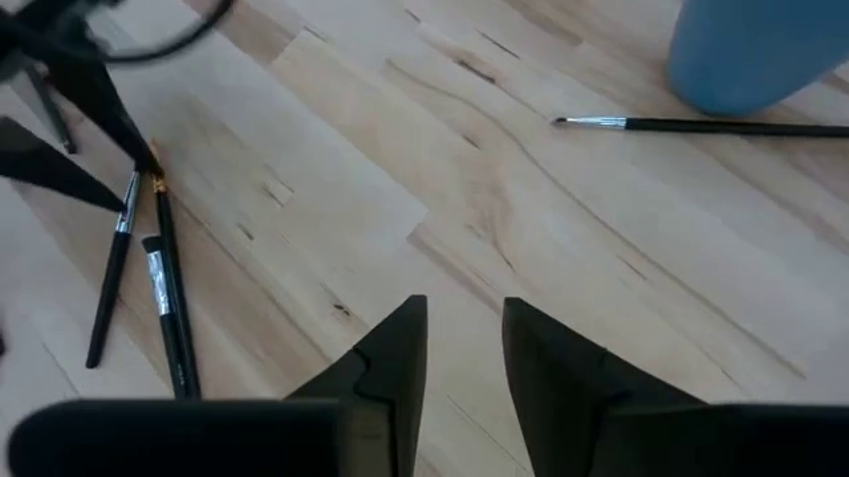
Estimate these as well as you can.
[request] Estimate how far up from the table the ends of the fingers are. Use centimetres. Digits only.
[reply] 11.6
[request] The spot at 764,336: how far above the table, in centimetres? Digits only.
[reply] 0.0
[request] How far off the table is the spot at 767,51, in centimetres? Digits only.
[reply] 6.3
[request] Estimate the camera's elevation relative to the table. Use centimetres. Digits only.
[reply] 22.7
